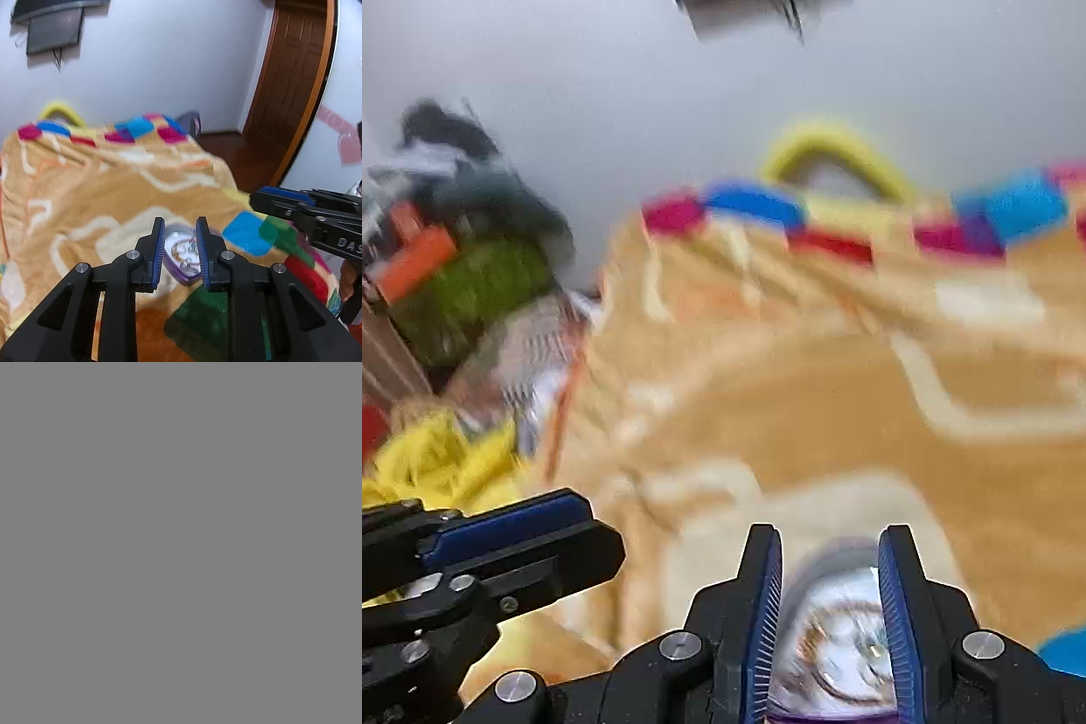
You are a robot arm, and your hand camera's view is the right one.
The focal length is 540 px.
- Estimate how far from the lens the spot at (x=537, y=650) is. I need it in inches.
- Around 10.3in.
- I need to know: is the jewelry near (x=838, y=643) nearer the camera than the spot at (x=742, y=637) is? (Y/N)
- N.
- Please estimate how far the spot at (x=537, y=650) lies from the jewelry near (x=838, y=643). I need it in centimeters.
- Best guess: 16.9cm.
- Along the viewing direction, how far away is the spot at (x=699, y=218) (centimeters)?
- Roughly 69.3cm from the viewpoint.
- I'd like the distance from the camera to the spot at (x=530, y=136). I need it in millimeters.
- I'd estimate 1614mm.
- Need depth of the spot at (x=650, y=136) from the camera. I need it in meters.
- About 1.491m from the camera.
